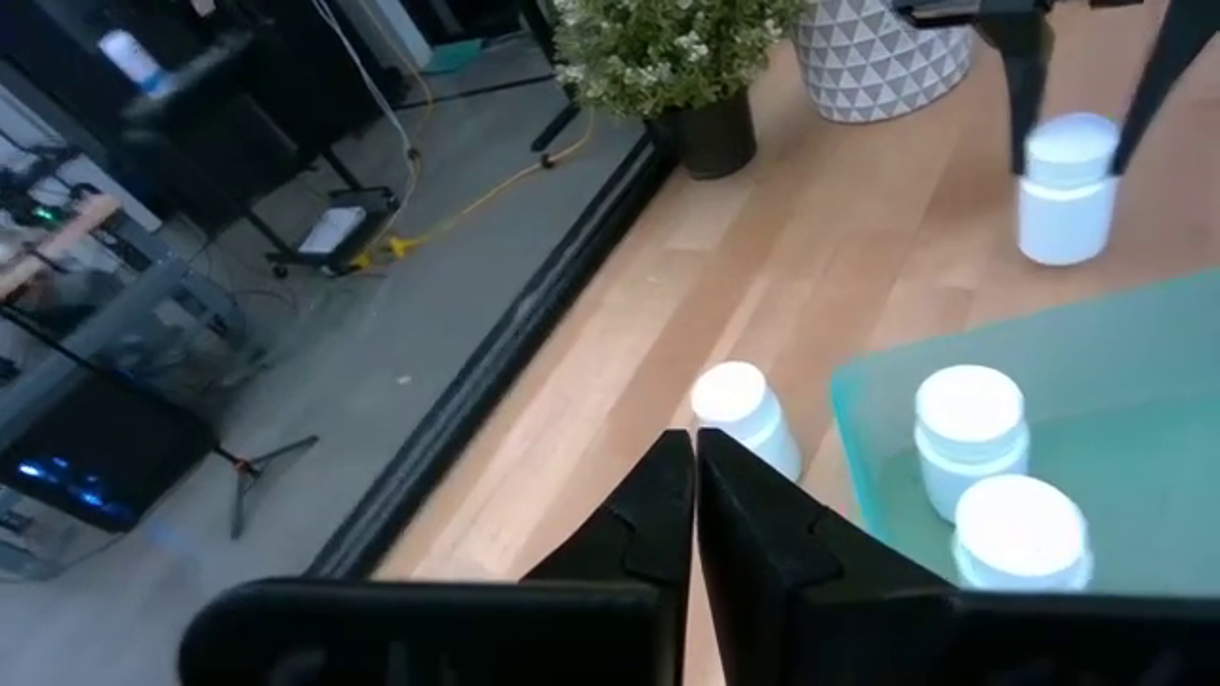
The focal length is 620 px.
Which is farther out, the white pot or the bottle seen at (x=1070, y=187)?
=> The farther one is the white pot.
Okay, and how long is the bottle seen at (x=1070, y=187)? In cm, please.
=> It comes to about 7.5 cm.
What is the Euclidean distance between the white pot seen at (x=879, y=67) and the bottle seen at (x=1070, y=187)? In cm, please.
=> They're about 21.1 cm apart.
